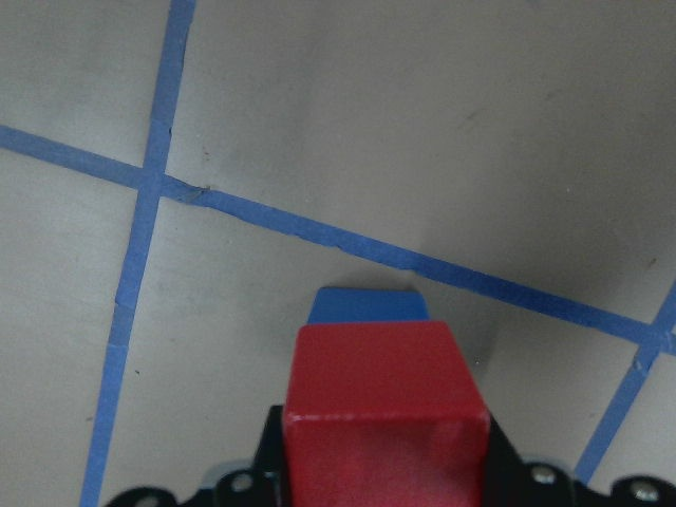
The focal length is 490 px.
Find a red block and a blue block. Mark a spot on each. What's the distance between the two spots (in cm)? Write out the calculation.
Red block: at (385, 400), depth ≈ 12.2 cm
Blue block: at (371, 306), depth ≈ 20.5 cm
Gap in the image plane ≈ 1.4 cm
Depth gap = 20.5 − 12.2 = 8.3 cm
Straight-line distance = √(gap in the image plane² + depth gap²) = √(1.4² + 8.3²) = 8.4 cm
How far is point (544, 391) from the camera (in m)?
0.23
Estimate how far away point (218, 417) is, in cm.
24.7
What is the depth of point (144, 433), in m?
0.25
